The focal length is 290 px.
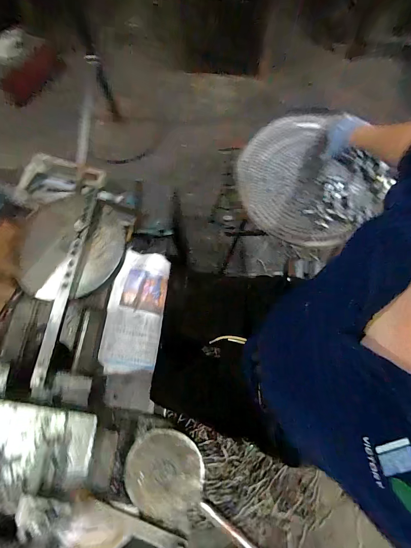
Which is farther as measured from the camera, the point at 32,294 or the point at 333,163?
the point at 333,163

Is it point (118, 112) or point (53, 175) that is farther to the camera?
point (118, 112)

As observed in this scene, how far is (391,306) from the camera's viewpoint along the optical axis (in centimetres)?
21.5

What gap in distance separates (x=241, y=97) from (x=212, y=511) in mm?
1905

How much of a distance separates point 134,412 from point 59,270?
0.26 metres

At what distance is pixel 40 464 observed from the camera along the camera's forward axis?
1.129 ft

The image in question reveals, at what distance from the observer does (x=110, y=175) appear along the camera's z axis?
1.61 meters

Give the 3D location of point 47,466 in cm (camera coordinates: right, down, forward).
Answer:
(-18.7, 22.9, 34.3)

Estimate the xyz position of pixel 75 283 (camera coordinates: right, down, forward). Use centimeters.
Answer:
(-20.7, 1.5, 46.2)

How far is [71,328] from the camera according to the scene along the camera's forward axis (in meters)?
0.49

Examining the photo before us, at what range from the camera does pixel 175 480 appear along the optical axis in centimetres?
37.3

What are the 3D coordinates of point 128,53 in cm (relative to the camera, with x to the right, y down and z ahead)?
(-37.7, -108.7, 142.4)

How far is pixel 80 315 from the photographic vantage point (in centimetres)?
49.9

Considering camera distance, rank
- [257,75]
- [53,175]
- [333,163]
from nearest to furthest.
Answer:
1. [53,175]
2. [333,163]
3. [257,75]

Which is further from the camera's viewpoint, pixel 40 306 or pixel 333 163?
pixel 333 163

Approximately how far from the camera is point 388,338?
0.21 meters

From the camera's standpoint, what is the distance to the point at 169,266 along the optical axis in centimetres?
64.3

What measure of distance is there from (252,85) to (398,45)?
71.6 cm

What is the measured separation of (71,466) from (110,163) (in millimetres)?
1539

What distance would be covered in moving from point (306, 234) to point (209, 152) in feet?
4.23

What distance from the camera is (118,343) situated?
55.5cm

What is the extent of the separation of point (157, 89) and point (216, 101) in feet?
1.10

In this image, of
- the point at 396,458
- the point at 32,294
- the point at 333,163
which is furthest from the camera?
the point at 333,163
